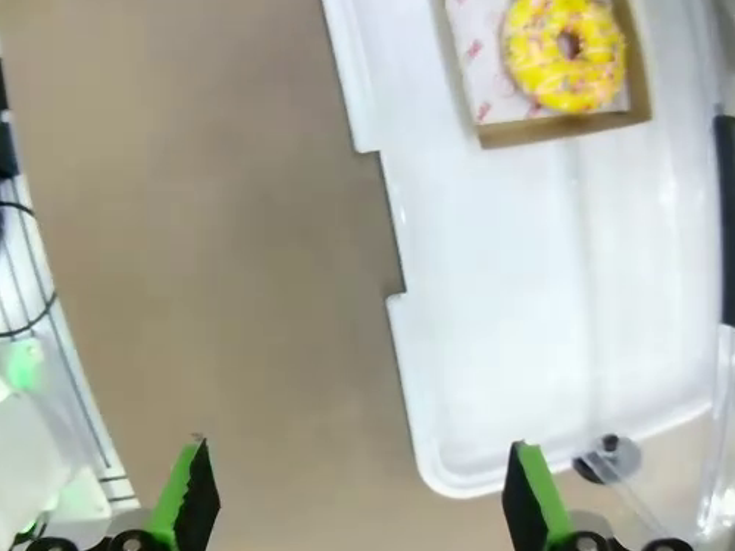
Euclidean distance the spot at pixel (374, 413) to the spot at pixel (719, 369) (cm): 26.0
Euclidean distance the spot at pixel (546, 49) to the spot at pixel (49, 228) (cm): 37.2
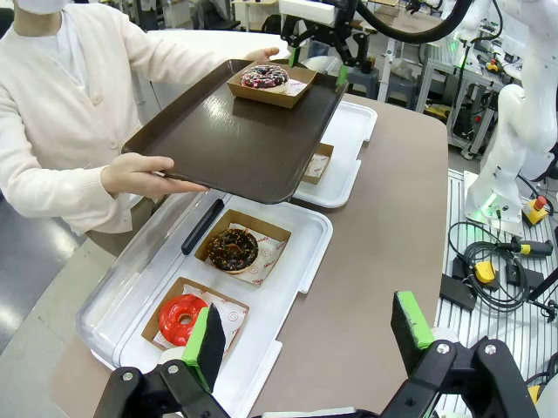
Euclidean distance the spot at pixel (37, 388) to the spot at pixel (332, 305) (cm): 154.2
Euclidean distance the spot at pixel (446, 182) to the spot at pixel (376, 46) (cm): 410.2
